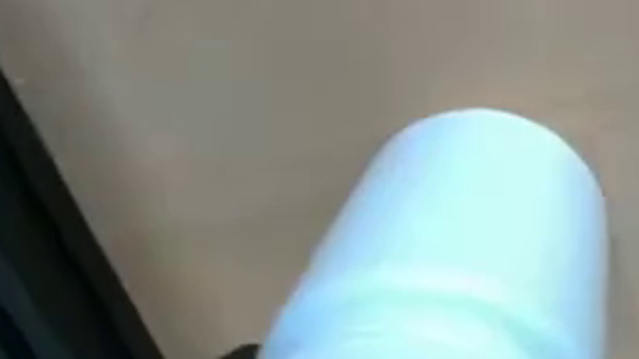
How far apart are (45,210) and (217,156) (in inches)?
1.30

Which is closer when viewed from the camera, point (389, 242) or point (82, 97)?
point (389, 242)

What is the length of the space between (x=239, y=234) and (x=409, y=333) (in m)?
0.092

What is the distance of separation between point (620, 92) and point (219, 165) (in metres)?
0.075

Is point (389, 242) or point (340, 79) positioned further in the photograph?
point (340, 79)

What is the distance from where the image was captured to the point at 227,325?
17.3 centimetres

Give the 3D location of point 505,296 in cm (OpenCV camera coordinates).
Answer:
(1.9, 1.2, 7.9)

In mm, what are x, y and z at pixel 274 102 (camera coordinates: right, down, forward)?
(-8, -14, 149)

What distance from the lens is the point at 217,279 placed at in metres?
0.169

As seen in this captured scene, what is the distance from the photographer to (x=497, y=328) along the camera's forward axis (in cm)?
7.8

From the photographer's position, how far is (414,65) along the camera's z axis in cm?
13.8

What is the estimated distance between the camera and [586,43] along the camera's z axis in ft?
0.420

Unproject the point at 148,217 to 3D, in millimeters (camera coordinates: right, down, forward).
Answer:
(-34, 8, 167)

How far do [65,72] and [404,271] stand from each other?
9.6cm

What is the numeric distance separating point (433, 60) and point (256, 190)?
0.044 meters

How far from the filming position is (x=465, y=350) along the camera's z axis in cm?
7.4

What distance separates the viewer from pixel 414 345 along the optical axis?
0.241 feet

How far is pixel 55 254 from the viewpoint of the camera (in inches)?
6.26

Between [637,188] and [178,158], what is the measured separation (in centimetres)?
8.6

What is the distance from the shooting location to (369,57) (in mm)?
140

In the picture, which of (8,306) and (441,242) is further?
(8,306)
